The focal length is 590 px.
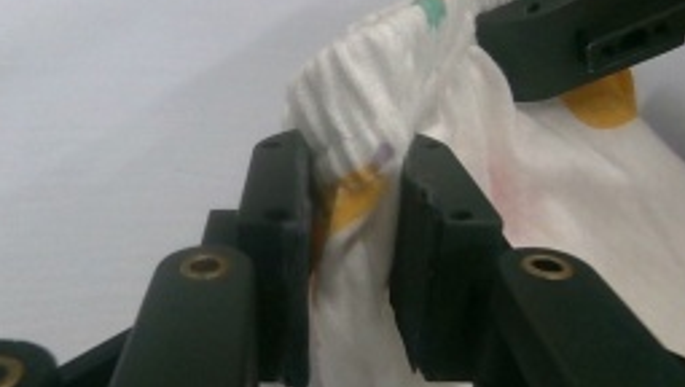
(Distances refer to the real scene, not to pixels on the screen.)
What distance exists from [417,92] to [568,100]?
66mm

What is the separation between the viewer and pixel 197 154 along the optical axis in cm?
15.5

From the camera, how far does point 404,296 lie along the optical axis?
92mm

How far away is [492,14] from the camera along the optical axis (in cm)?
12.2

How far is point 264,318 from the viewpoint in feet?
0.271

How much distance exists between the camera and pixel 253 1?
0.628 feet

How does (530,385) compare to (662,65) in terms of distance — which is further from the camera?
(662,65)

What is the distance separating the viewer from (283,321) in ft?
0.270

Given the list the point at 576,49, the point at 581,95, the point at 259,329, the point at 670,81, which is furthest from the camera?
the point at 670,81

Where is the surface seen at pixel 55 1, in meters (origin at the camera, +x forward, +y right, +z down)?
(0.167, -0.083, -0.055)

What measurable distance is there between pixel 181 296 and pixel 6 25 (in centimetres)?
13.0

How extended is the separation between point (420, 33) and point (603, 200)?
84 mm

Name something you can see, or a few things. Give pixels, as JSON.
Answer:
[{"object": "bunched fabric", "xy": [565, 208]}]

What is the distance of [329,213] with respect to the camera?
98mm

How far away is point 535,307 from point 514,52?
0.231 feet

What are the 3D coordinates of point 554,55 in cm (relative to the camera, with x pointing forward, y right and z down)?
(12.2, 4.2, -2.8)

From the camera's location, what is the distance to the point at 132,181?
145 mm

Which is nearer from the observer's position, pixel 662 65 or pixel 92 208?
pixel 92 208
